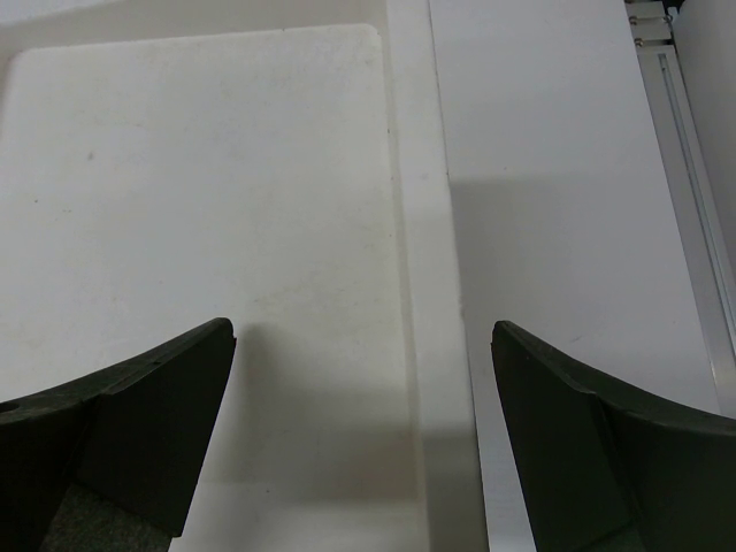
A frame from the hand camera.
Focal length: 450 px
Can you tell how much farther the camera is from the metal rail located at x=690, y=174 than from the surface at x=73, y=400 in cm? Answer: The metal rail located at x=690, y=174 is farther by 38.2 centimetres.
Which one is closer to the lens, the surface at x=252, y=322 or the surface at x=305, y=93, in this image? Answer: The surface at x=252, y=322, by the look of it.
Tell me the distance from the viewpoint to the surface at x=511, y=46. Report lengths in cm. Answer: Looks like 48.0 centimetres.
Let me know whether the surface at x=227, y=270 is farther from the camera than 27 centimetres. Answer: no
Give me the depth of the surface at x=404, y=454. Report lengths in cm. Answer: About 14.6 centimetres from the camera.
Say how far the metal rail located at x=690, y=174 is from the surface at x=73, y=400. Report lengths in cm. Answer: Looks like 55.3 centimetres.
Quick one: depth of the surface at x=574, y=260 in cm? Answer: The depth is 41.8 centimetres.
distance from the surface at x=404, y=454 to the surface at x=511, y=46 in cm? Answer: roughly 46.9 centimetres
